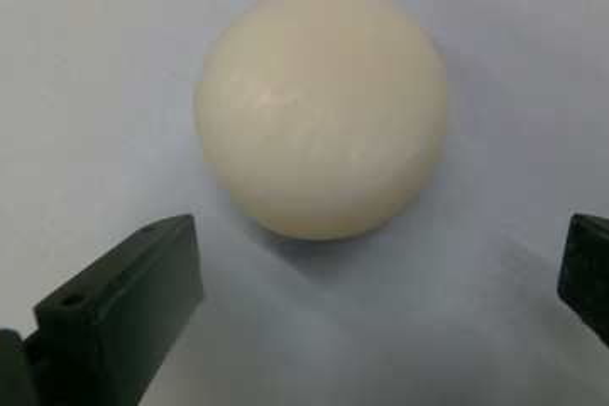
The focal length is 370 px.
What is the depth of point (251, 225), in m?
0.120
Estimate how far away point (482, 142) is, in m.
0.120
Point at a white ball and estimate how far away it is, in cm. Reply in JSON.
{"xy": [322, 109], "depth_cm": 8.7}
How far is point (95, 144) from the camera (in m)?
0.129
